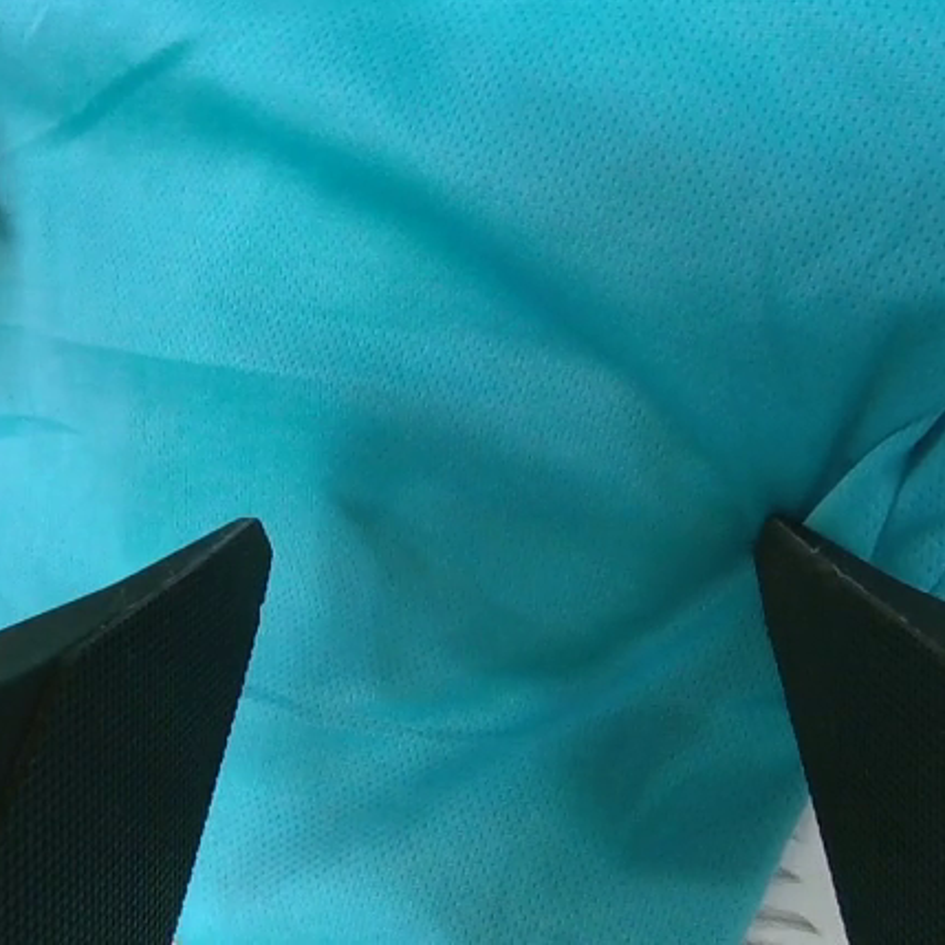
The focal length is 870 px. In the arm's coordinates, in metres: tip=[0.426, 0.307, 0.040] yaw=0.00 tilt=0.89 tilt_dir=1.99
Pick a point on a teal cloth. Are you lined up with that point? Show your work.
Teal cloth: at (509, 241)
Where the gripper would land if lowered straight down: (514, 535)
Offset right in the picture ≈ 0.004 m
Offset up in the picture ≈ 0.049 m
Picture right, in the arm's axes = (cos(yaw), sin(yaw)) = (cos(0.00), sin(0.00)) = (1.000, 0.000)
Picture up, in the arm's axes = (-sin(yaw), cos(yaw)) = (0.000, 1.000)
Move = offset right × picture right + offset up × picture up = 0.004 × (1.000, 0.000) + 0.049 × (0.000, 1.000) = (0.004, 0.049) m
New position = tip + move = (0.426, 0.307) + (0.004, 0.049) = (0.430, 0.356) m
Distance to move = √(0.004² + 0.049²) = 0.049 m
Lined up (within 0.02 m)? 0.049 ≥ 0.02, so no
